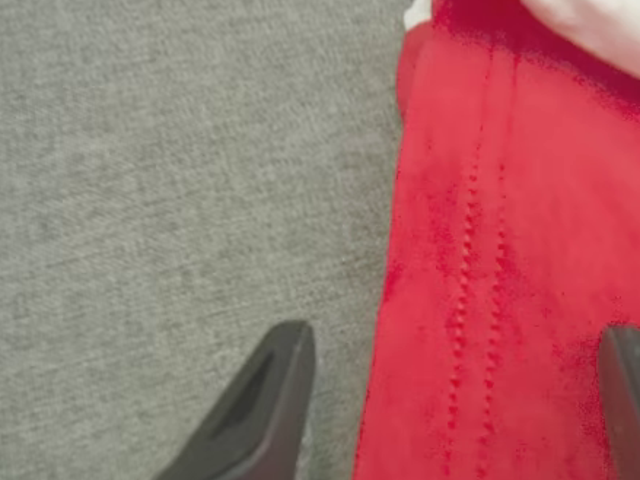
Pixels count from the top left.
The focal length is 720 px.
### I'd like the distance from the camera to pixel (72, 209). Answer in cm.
13.9 centimetres

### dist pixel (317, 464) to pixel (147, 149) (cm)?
7.0 centimetres

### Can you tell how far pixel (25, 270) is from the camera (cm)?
13.3 centimetres

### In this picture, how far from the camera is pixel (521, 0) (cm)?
14.1 centimetres

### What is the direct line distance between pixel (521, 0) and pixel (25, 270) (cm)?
10.5 centimetres

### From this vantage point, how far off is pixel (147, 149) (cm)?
14.6 centimetres

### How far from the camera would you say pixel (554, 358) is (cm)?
10.9 centimetres

